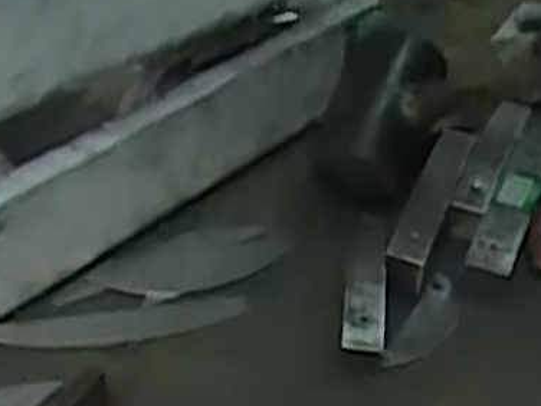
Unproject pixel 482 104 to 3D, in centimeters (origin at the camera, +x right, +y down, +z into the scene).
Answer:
(14.9, -6.9, 77.3)

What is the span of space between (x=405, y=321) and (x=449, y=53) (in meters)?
0.212

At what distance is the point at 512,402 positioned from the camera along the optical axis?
0.665m

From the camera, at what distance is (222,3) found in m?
0.721

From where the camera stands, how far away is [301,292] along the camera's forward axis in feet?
2.357

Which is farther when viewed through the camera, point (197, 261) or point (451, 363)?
point (197, 261)

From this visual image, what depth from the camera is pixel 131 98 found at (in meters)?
0.770

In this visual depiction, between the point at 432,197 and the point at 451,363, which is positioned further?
the point at 432,197

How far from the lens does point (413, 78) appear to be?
0.763 metres

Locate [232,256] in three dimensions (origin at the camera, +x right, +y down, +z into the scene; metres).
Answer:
(-0.026, 0.037, 0.756)

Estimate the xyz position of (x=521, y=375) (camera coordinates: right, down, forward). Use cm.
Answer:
(15.3, 10.5, 66.8)

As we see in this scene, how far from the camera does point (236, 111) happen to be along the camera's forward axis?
0.810 meters

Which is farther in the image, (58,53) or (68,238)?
(68,238)

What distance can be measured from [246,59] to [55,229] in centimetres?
28.2

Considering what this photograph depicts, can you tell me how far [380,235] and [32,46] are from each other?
24.7 centimetres

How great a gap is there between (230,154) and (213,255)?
0.319 ft

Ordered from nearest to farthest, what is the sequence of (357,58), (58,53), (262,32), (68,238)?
(58,53) < (68,238) < (357,58) < (262,32)

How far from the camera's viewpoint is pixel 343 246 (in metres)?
0.710

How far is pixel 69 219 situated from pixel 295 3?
0.878 feet

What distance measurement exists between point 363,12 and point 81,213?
0.896ft

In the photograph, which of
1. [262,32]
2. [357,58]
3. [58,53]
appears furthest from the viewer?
[262,32]

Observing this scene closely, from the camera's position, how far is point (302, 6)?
33.44 inches

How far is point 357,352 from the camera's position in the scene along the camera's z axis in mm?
669
